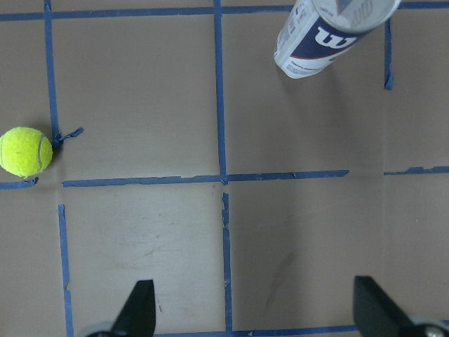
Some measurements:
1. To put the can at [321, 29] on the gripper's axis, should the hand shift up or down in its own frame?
The gripper should go up.
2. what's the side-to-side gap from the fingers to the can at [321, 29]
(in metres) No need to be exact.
From here, 0.07 metres right.
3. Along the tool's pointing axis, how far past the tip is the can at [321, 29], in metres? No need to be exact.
Close to 0.14 metres.
